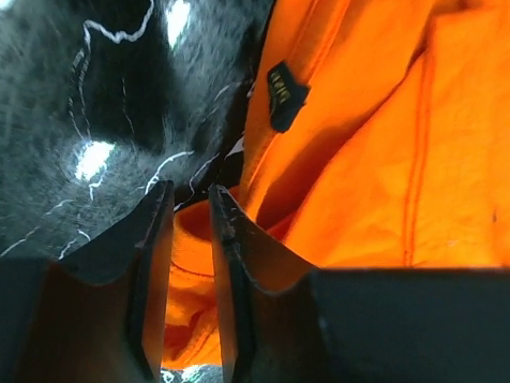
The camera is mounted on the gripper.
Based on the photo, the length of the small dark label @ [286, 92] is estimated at 2 cm.
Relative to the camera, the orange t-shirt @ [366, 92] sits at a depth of 16 cm.
